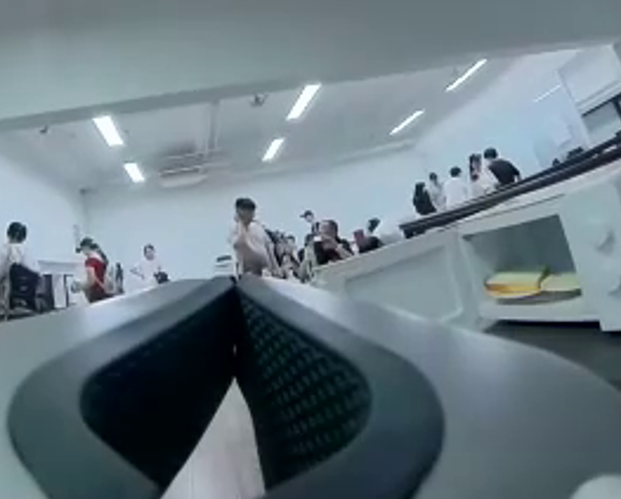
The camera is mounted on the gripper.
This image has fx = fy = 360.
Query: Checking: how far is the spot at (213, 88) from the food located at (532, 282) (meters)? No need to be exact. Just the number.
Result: 2.03
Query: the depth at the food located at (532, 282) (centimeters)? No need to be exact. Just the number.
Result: 79
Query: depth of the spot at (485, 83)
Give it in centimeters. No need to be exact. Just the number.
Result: 521
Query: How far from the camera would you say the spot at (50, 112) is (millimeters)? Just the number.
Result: 1773
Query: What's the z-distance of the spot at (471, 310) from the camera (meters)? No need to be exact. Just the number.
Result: 0.89
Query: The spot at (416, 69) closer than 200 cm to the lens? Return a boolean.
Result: False
